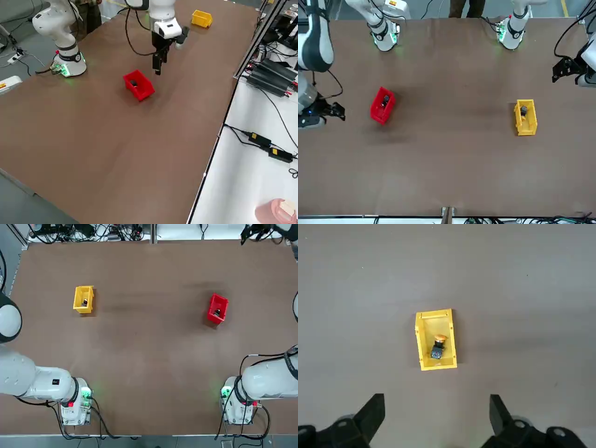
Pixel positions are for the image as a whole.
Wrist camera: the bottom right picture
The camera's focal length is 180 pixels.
Question: How far into the scene is the point at (411, 306), counting from the camera?
(A) 60.6 cm
(B) 217.6 cm
(C) 114.8 cm
(D) 412.5 cm
Answer: (A)

Question: What's the camera's distance to the orange-capped bottle seen at (437, 347)?
(A) 59.3 cm
(B) 41.4 cm
Answer: (A)

Question: Depth to the point at (358, 266), please.
(A) 58.5 cm
(B) 37.8 cm
Answer: (A)

